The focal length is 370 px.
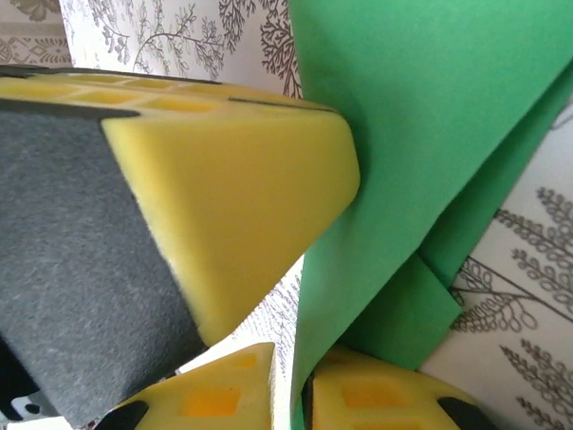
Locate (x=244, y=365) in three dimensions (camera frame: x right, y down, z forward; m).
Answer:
(-0.009, 0.031, 0.076)

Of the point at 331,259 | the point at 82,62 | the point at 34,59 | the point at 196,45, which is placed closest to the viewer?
the point at 331,259

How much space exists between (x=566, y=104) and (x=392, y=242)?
3.1 cm

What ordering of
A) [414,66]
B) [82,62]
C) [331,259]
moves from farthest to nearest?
[82,62], [331,259], [414,66]

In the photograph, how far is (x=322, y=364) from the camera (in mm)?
76

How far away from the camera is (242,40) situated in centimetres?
9.9

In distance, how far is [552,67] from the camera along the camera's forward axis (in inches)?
1.61

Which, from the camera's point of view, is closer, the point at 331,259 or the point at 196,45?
the point at 331,259

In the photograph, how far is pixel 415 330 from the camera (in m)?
0.068

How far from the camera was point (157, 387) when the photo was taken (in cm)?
6.7

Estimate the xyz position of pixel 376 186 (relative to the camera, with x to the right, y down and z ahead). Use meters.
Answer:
(0.016, -0.005, 0.064)

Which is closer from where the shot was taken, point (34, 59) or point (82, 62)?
point (82, 62)

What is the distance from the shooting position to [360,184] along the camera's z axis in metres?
0.067

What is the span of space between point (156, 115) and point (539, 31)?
46 millimetres

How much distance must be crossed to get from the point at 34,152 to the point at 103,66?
0.275 metres

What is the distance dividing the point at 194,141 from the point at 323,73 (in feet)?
0.109

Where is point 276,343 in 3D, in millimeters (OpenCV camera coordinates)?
(-3, 44, 126)

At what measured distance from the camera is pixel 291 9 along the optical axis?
0.070m

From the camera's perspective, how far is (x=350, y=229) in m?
0.071

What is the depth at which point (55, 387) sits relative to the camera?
0.198 feet

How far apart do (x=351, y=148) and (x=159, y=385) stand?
0.055 metres

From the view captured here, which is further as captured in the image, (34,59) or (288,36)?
(34,59)

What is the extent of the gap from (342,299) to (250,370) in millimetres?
23
